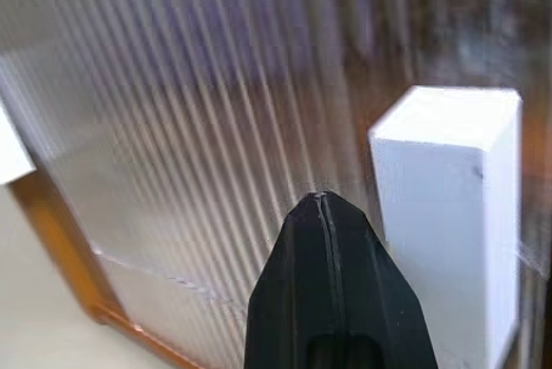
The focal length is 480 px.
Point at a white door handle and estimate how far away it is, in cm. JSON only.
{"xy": [451, 219], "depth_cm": 8.1}
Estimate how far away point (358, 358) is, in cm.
7.0
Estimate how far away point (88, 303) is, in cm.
31.3
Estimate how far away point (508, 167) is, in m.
0.081
